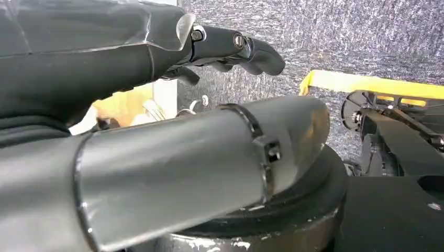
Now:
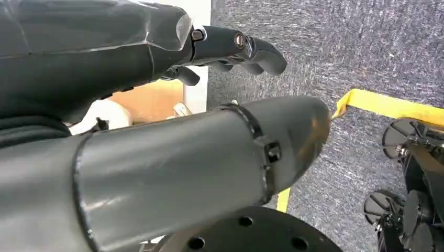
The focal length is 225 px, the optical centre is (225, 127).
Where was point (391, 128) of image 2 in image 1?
[347, 101]
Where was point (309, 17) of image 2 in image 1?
[269, 8]
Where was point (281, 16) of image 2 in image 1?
[245, 9]
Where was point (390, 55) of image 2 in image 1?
[341, 36]
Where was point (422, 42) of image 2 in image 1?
[365, 22]
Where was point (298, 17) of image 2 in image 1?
[260, 9]
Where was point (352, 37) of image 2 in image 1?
[308, 23]
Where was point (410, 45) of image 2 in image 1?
[356, 26]
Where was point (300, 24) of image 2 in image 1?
[262, 16]
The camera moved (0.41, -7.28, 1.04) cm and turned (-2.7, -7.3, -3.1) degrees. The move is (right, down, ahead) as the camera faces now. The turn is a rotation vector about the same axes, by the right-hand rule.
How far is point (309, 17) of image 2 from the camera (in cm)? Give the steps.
Same point in image 1: (269, 8)
Lens distortion: small
Without the rotation = (269, 8) rotated by (2.7, 7.3, 3.1) degrees = (309, -7)
Parallax in y = -7 − 17 = -24 px
Pixels from centre = -7 − 127 = -134 px
Depth = (focal length × move down − pixels from centre × move ahead) / parallax = (225 × (-7.28) − (-134) × 1.04) / (-24) = (-1638 − (-139.36)) / (-24) = -1498.64 / (-24) = 62.4 cm
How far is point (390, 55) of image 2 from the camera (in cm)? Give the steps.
Same point in image 1: (341, 36)
Lens distortion: small
Without the rotation = (341, 36) rotated by (2.7, 7.3, 3.1) degrees = (389, 23)
Parallax in y = 23 − 55 = -32 px
Pixels from centre = 23 − 127 = -104 px
Depth = (focal length × move down − pixels from centre × move ahead) / parallax = (225 × (-7.28) − (-104) × 1.04) / (-32) = (-1638 − (-108.16)) / (-32) = -1529.84 / (-32) = 47.8 cm
